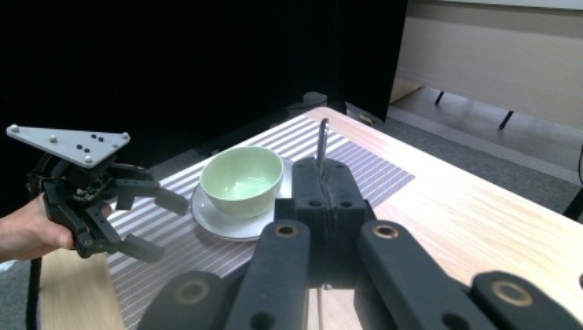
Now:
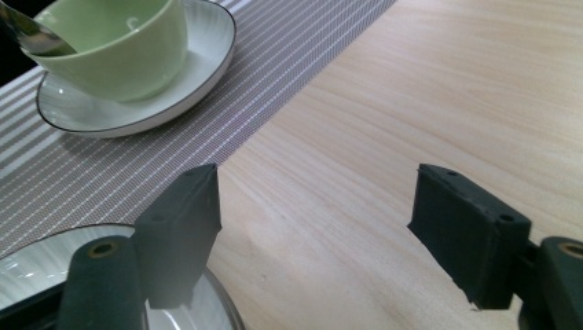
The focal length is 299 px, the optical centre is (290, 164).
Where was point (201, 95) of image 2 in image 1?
hidden
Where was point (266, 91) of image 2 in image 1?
hidden
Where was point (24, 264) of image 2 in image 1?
hidden
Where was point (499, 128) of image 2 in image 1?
hidden
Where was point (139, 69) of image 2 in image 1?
[255, 207]
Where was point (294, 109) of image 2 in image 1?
hidden
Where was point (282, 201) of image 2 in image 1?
[321, 302]
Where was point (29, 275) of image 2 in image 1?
hidden
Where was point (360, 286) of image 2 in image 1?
out of view
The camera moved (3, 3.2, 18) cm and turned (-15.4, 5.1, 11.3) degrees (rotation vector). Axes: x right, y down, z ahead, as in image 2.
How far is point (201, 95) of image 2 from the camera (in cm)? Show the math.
In image 1: hidden, so can't triangulate
Depth ~ 22.8 cm
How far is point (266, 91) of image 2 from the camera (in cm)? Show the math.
In image 1: hidden, so can't triangulate
Depth ~ 25.0 cm
